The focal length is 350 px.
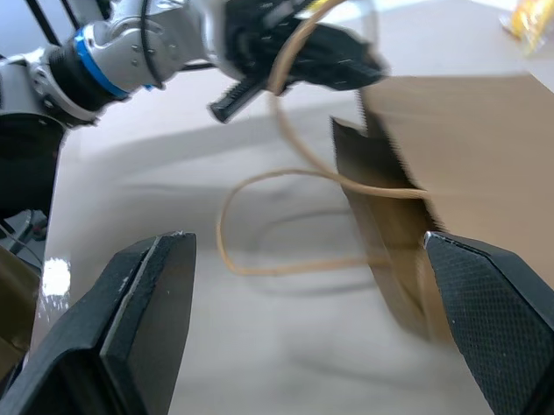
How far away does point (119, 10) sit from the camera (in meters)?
0.25

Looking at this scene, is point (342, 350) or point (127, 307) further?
point (342, 350)

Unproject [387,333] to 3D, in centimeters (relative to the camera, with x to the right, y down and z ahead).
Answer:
(6.6, 7.5, 20.6)

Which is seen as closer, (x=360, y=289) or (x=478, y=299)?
(x=478, y=299)

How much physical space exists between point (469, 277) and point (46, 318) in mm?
280

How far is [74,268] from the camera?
28.0 centimetres

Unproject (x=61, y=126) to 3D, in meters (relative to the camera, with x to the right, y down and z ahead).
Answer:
(-0.184, -0.069, 0.290)

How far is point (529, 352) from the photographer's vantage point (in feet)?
0.20

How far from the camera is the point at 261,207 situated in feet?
0.96

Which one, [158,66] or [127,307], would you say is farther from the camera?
[158,66]

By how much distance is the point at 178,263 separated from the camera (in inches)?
3.16

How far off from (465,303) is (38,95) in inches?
12.45

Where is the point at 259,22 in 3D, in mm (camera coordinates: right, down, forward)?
(-11, -116, 214)

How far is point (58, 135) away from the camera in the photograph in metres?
0.29

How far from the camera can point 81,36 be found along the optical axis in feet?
0.83

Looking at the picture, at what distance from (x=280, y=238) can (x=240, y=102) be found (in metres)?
0.10

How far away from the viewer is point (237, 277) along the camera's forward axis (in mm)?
245

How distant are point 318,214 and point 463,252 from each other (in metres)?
0.20

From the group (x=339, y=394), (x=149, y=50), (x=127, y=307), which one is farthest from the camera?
(x=149, y=50)

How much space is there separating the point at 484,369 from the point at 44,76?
0.32 m

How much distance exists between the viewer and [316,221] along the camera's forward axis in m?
0.27

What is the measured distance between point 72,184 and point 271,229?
230 millimetres

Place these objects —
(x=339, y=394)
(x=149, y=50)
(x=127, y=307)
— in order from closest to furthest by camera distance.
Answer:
(x=127, y=307) < (x=339, y=394) < (x=149, y=50)
